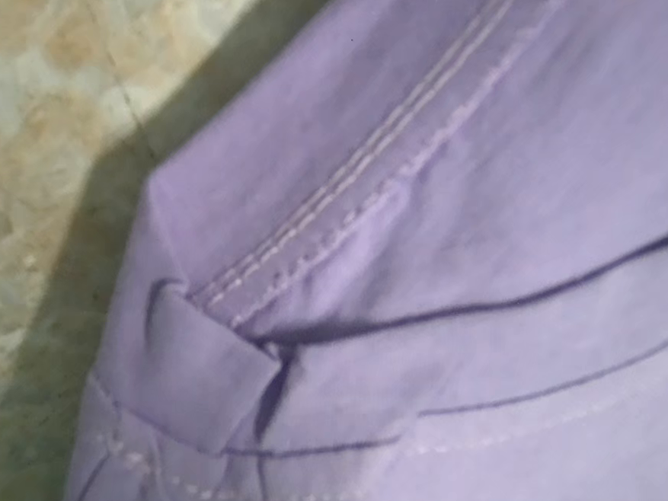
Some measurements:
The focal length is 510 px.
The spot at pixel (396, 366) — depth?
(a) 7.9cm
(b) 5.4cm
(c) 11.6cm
a
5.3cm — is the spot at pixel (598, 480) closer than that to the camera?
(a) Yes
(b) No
b
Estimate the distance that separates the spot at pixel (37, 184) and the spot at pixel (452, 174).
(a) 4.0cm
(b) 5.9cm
b
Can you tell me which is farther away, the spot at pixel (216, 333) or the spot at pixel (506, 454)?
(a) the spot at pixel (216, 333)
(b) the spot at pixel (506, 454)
b
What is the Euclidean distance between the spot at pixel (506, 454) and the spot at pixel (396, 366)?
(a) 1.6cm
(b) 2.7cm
b
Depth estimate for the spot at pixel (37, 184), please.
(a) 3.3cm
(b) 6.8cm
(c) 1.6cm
b
